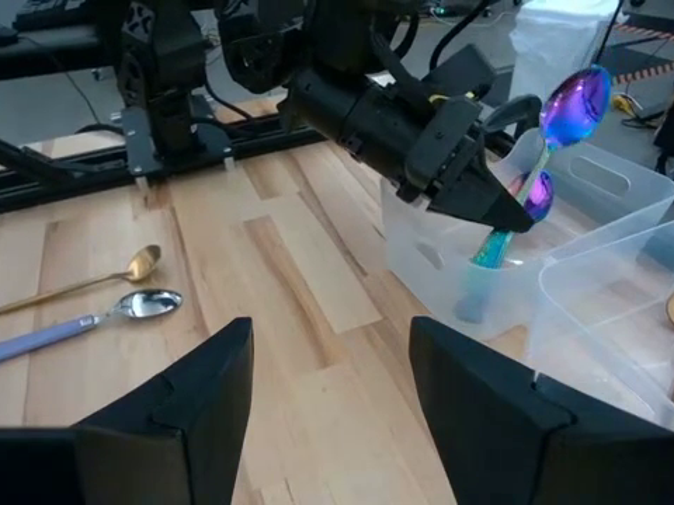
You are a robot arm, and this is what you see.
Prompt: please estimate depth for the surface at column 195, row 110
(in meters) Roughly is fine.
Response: 0.62m

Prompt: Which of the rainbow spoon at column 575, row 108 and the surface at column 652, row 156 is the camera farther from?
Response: the surface at column 652, row 156

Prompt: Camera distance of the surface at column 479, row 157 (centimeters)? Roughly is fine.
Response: 31cm

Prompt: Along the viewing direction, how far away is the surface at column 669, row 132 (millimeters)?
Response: 2198mm

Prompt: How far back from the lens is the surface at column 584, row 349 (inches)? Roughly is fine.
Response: 13in

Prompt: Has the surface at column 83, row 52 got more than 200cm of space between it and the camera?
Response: no

